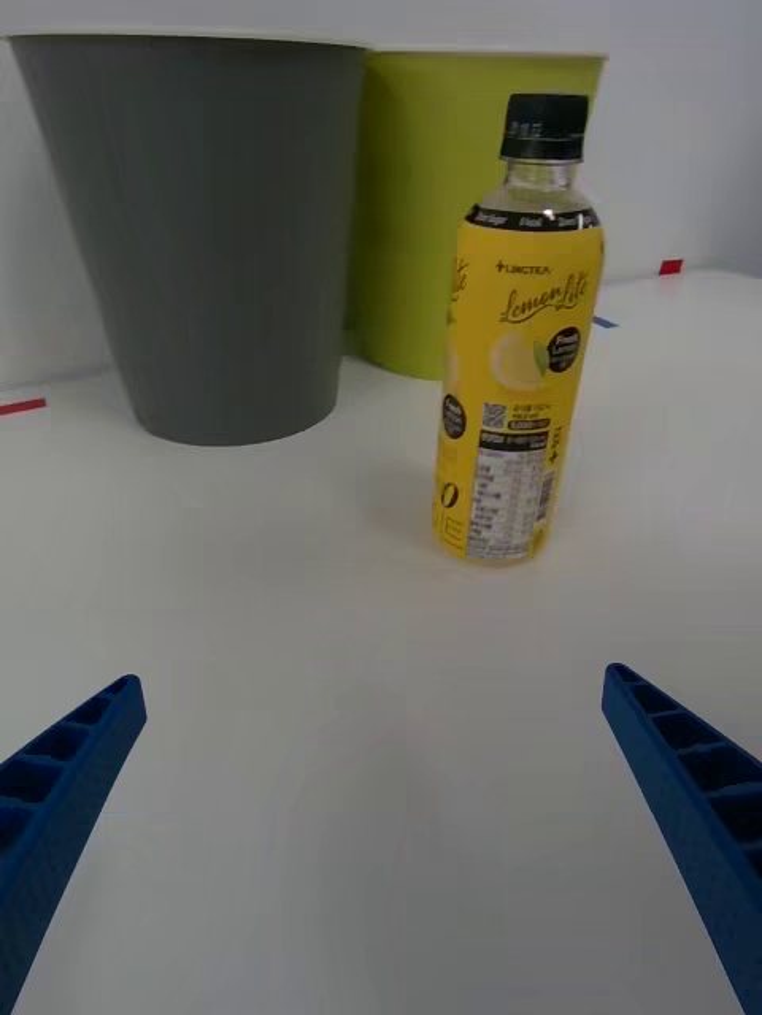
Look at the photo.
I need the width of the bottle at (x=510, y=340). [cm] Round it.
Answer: I'd estimate 6 cm.
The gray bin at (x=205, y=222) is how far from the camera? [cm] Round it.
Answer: Looks like 34 cm.
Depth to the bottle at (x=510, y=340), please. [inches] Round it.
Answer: 10 in from the camera.
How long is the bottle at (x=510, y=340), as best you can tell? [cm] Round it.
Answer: Approximately 20 cm.
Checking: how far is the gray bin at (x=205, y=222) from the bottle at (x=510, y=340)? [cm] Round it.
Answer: Close to 19 cm.
